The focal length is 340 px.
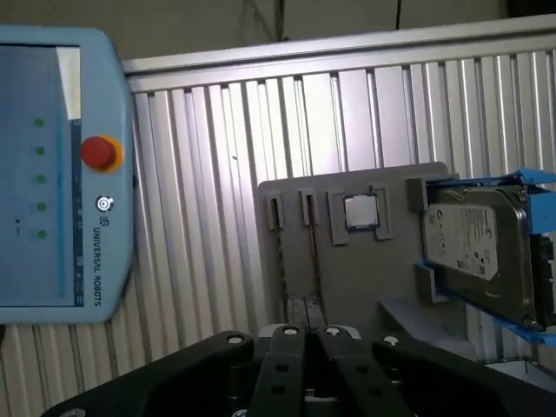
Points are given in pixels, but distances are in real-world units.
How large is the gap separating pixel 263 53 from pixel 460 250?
0.28 m

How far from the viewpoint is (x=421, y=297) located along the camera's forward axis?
370 mm

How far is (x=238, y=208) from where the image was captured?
1.232ft

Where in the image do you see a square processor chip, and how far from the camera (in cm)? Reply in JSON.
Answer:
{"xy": [362, 211], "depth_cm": 35.9}

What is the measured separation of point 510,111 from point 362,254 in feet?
0.75

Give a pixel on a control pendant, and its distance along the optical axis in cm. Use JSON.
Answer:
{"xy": [52, 174], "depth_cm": 33.9}

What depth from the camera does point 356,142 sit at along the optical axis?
37.4cm

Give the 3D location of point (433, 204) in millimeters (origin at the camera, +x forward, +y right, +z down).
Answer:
(336, 152, -8)

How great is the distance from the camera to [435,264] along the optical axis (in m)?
0.35

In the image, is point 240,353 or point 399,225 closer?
point 240,353

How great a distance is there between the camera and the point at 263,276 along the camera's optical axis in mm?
378

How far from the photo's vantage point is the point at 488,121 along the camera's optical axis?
37.6 cm

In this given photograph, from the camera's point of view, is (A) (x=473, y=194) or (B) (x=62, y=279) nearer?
(A) (x=473, y=194)

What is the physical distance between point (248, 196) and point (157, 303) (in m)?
0.15

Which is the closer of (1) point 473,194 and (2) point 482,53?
(1) point 473,194

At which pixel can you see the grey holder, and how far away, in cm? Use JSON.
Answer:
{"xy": [373, 270], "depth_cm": 37.3}

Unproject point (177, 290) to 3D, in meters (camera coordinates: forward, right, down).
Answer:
(0.378, -0.112, 0.086)

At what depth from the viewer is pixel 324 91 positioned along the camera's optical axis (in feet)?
1.22

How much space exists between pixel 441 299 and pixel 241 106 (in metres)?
0.29

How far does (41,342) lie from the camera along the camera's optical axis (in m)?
0.38
